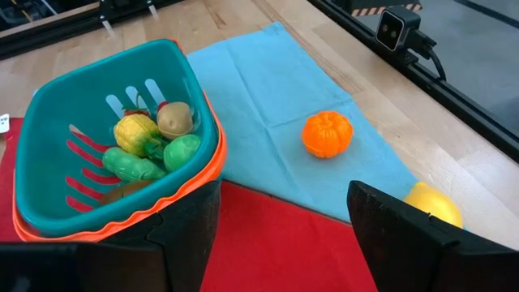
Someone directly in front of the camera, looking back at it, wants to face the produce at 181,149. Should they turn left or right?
Right.
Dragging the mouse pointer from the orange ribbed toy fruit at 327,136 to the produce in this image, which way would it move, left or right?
Left.
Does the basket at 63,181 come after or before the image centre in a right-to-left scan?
After.
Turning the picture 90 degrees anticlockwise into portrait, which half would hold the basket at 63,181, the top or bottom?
Bottom.
